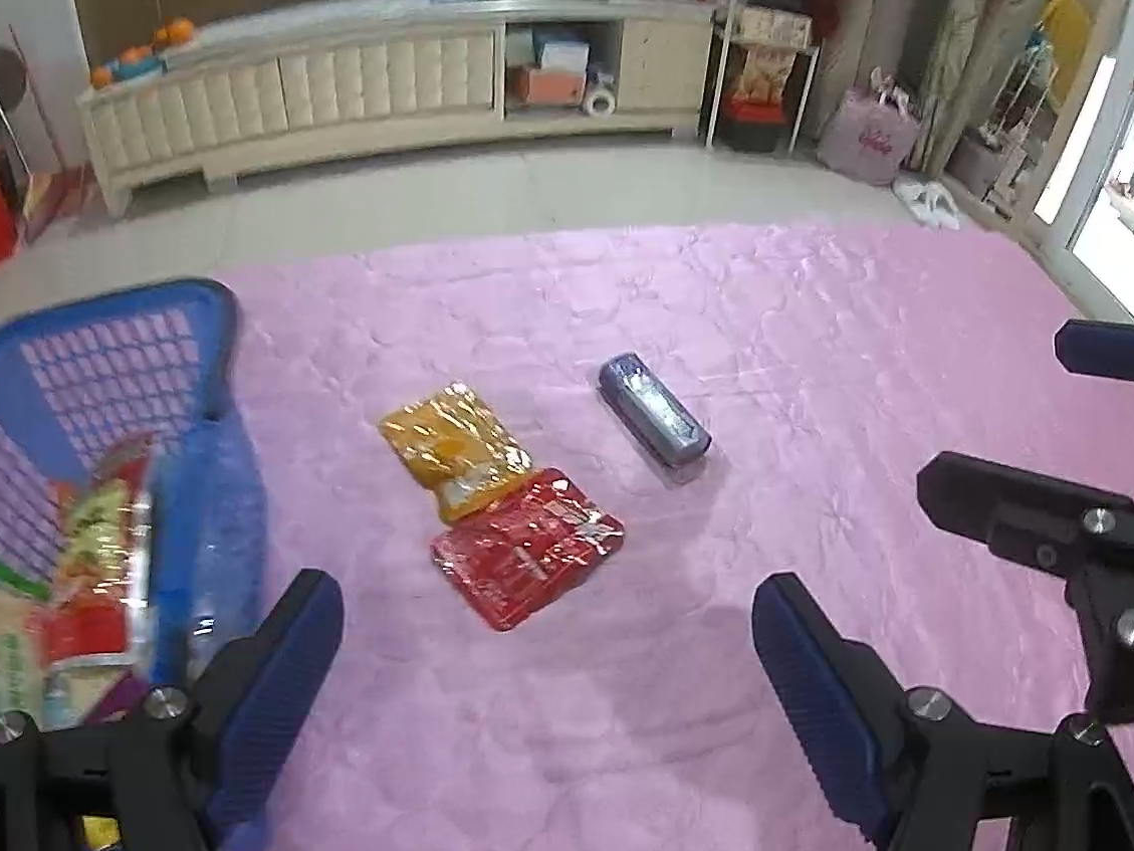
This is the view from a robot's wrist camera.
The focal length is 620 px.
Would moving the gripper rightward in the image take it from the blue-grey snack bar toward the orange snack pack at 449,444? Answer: no
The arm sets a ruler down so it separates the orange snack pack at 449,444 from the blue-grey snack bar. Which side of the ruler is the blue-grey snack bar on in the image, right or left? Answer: right
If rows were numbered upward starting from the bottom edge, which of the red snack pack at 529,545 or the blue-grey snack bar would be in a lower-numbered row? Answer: the red snack pack
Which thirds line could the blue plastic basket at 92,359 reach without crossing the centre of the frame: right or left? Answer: left
